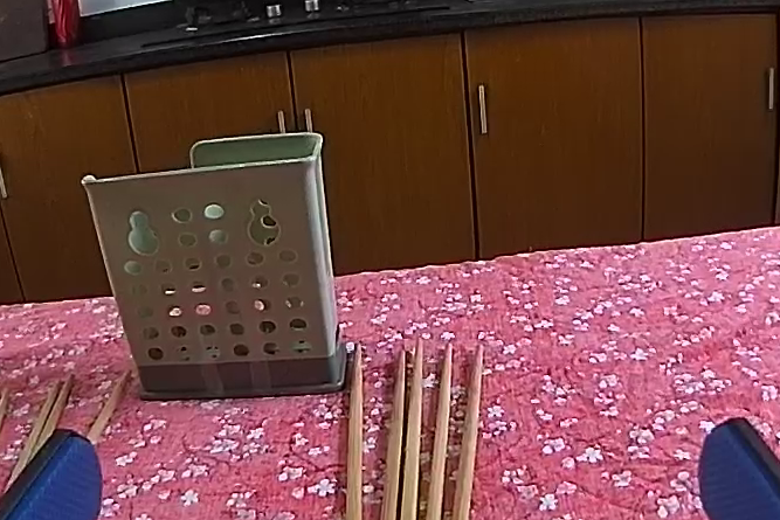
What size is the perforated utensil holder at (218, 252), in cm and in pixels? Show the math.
Real size ≈ 15.3 cm
Edges: (200, 142), (228, 395)
Size in the image = √((228 - 200)² + (395 - 142)²) = 255 px
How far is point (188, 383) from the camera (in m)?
0.41
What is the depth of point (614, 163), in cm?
163.5
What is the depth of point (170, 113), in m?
1.52
